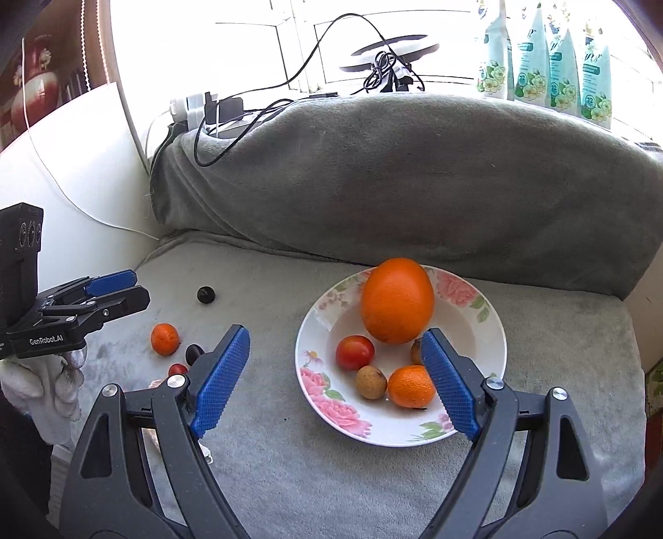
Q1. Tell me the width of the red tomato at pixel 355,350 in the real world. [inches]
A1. 1.3 in

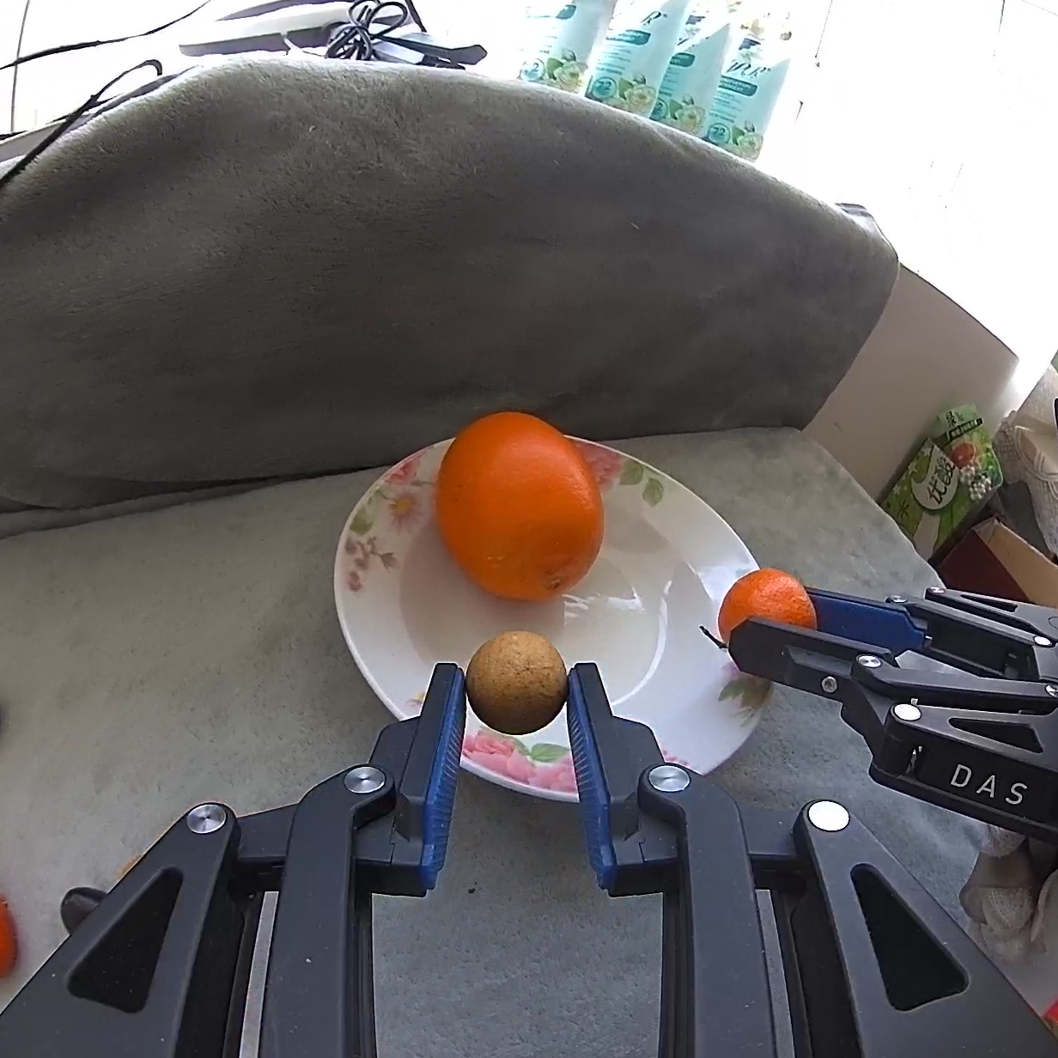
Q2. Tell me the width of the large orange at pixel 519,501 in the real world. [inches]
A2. 2.4 in

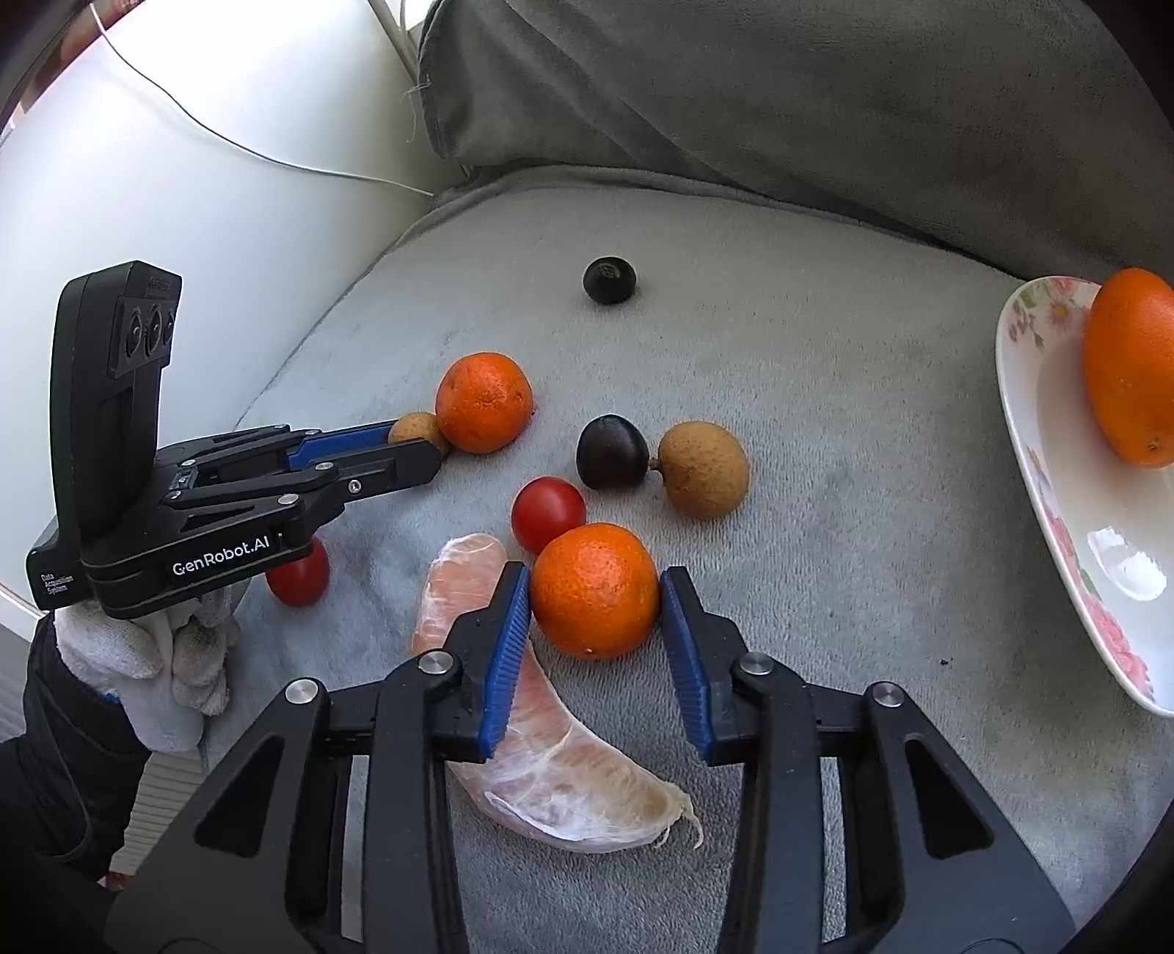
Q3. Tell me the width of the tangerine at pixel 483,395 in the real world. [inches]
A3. 1.6 in

